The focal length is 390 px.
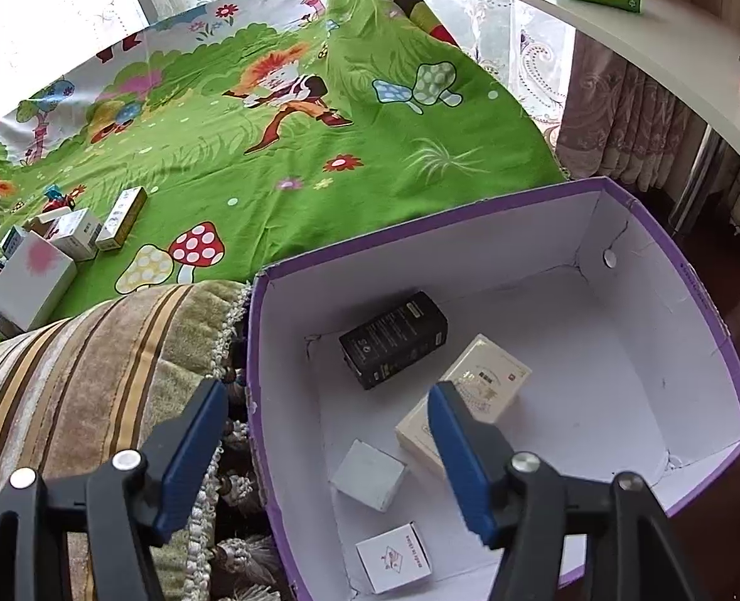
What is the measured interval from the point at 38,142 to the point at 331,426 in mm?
757

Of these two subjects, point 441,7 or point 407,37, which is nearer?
point 407,37

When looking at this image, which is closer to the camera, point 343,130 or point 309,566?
point 309,566

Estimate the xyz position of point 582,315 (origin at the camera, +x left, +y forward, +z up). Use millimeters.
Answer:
(-202, 327, -16)

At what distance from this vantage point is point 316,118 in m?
0.389

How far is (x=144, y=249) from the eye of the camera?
31.1 cm

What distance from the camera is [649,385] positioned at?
0.882ft

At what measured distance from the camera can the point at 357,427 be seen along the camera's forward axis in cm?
29.9

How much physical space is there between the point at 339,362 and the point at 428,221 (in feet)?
0.472

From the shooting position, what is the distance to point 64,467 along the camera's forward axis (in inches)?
4.60

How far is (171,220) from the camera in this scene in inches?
12.91

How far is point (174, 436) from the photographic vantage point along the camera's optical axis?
0.080 meters

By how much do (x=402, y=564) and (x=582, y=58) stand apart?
0.978 metres

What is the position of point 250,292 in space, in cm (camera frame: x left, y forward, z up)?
(8.4, 26.3, 0.6)

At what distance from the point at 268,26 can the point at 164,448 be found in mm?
669

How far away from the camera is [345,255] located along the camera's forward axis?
273mm

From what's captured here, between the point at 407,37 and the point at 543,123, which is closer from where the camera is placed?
the point at 407,37
